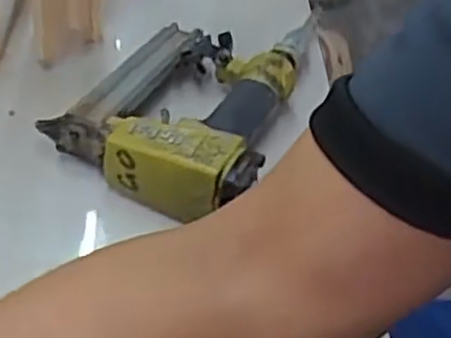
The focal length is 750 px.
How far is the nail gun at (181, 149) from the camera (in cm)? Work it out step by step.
Edge pixels: (103, 176), (318, 14)
Physical size ≈ 20.5 cm
Size in pixels = √((318 − 103)² + (176 − 14)²) = 269 px
Distance from the camera = focal length × physical size / size in pixels = 750 × 20.5 / 269 = 57.2 cm
